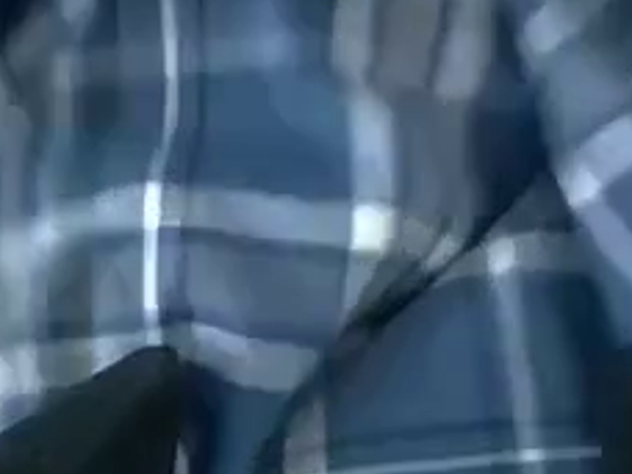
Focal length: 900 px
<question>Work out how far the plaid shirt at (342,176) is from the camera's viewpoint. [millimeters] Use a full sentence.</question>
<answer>The plaid shirt at (342,176) lies at roughly 108 millimeters from the camera.</answer>
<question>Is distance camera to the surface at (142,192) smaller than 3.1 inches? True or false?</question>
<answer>false</answer>
